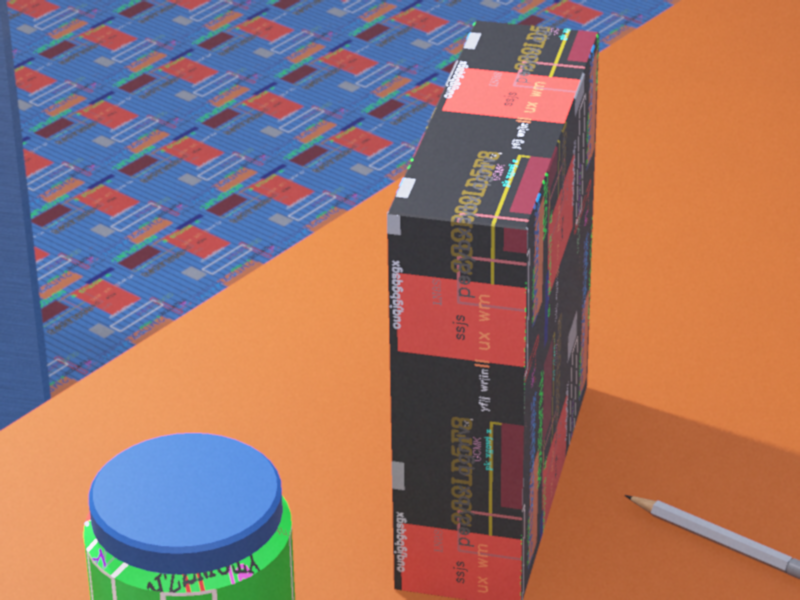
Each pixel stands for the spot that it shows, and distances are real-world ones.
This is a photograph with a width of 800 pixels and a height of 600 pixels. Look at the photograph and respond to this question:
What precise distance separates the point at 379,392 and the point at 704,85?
38.5cm

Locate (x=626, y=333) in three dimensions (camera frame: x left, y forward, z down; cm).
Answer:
(-12.2, 135.8, 1.8)

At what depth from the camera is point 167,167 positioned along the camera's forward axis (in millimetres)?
3190

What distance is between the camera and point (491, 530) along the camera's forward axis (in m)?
1.149

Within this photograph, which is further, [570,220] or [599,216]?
[599,216]

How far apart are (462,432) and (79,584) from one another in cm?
20.6

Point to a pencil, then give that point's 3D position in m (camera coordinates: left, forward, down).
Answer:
(720, 536), at (-0.153, 1.203, 0.113)

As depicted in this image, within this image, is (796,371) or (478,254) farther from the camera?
(796,371)

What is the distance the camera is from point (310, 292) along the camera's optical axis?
1.396 meters

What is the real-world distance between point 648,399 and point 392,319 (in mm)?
252

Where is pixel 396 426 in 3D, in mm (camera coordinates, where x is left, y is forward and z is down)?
(2, 1129, 57)

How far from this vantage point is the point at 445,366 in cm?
110.4

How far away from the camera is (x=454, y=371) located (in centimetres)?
110.5

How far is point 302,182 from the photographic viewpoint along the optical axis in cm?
315.5

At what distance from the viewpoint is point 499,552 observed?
1155 mm

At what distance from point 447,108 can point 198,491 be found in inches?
8.50

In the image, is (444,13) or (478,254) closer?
(478,254)

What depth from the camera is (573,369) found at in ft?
4.116
